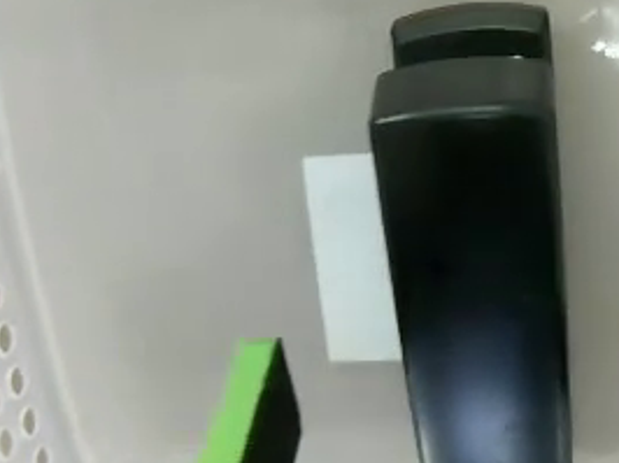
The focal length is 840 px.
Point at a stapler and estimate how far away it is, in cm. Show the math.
Position in the image: (466, 303)
Opposite edges: (393, 296), (563, 286)
Size in pixels = √((563 − 393)² + (296 − 286)²) = 170 px
True size ≈ 2.8 cm
Distance = focal length × true size ÷ size in pixels = 840 × 2.8 ÷ 170 = 13.8 cm
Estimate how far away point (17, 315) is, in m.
0.194
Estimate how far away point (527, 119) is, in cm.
12.2
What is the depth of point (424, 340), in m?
0.138
